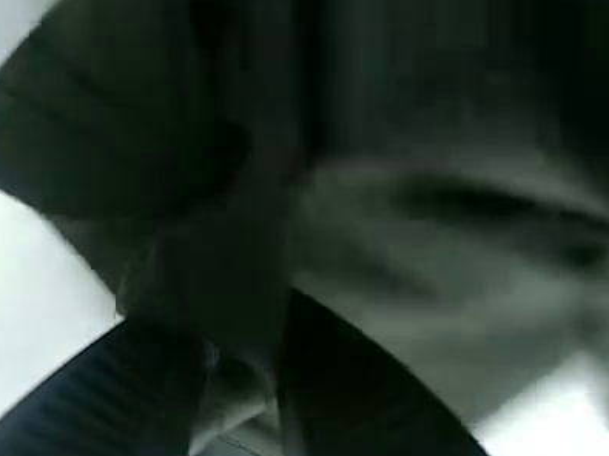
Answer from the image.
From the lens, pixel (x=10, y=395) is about 18.2 centimetres away.
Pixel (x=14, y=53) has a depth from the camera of 13.0 centimetres.
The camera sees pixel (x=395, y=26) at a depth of 11.9 centimetres.
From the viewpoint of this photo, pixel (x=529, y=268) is 14.6 centimetres away.
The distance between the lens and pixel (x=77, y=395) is 9.8 centimetres.
